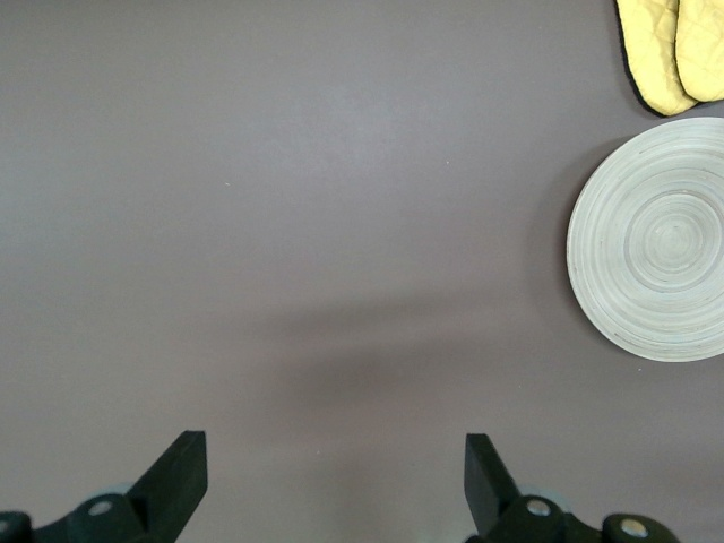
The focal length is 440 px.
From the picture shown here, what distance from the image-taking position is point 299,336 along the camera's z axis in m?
0.582

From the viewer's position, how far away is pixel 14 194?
559mm

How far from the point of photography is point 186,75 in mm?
533

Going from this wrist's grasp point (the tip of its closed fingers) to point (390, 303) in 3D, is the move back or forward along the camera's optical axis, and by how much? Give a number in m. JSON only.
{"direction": "forward", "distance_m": 0.411}

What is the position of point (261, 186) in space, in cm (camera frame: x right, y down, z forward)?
(-13.1, -11.4, 55.2)

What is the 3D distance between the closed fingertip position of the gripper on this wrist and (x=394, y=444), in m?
0.478

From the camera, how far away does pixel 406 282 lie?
570 mm

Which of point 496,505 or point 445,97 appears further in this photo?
point 445,97

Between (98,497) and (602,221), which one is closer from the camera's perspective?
(98,497)

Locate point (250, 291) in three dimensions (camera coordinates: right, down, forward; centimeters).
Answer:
(-15.0, 1.9, 57.3)

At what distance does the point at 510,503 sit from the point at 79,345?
2.104 feet

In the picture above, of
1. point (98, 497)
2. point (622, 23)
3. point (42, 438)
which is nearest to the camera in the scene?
point (98, 497)

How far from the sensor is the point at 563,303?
1.889 ft

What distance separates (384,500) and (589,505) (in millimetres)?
294

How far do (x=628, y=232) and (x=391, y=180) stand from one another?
304mm

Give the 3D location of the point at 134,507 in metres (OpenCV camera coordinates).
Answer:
(-0.059, 0.058, 0.110)

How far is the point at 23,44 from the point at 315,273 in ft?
1.472

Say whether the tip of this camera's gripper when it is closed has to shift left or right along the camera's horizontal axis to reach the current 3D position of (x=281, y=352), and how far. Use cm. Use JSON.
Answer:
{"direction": "left", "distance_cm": 10.3}

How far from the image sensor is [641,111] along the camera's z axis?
21.14 inches

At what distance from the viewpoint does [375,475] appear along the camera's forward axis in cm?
61.6

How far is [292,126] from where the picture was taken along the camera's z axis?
0.541 meters

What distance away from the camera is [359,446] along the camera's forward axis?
1.996 ft

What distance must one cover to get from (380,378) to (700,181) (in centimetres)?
47.2

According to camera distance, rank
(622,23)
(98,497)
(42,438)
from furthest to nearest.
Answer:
(42,438) > (622,23) > (98,497)

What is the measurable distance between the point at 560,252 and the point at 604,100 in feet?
0.636

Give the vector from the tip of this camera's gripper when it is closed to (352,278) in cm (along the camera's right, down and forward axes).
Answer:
(-0.7, -5.9, 40.5)
